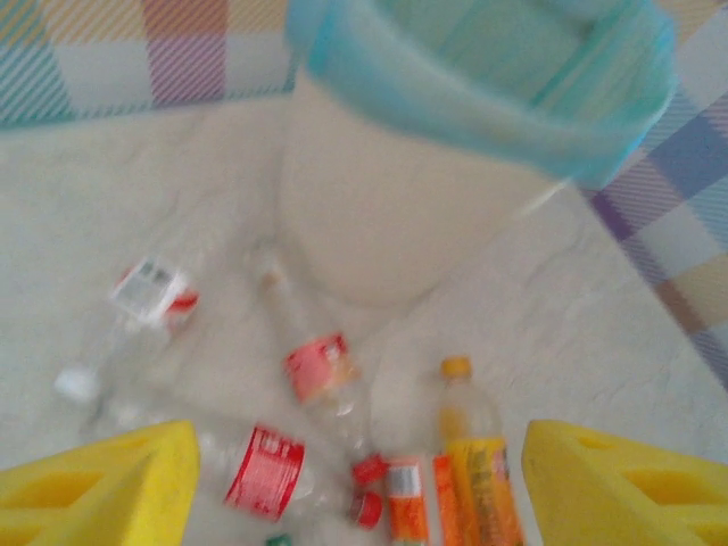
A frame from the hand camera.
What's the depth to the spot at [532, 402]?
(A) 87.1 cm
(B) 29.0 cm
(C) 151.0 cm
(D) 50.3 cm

(D)

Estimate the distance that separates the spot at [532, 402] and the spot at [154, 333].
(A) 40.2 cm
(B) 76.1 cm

(A)

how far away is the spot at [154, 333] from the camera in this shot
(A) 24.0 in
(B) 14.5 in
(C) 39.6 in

(B)

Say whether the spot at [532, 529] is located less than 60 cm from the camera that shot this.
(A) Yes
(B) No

(A)

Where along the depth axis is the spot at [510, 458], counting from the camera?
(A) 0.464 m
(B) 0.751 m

(A)

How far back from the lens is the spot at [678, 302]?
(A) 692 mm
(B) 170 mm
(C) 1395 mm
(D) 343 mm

(A)

